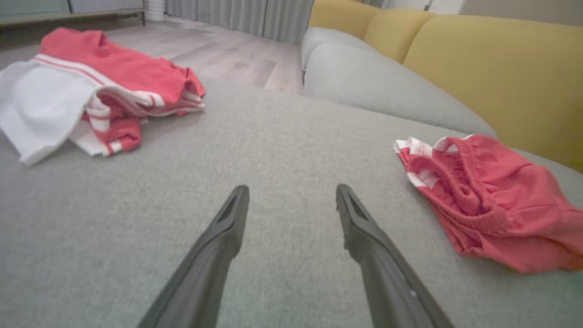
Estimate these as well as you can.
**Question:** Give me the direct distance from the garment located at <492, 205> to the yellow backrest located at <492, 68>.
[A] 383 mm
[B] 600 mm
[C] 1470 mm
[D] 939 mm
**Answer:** [D]

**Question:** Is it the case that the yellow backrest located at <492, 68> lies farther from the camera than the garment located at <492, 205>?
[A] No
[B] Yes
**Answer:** [B]

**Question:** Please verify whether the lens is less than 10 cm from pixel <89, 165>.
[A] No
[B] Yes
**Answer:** [A]

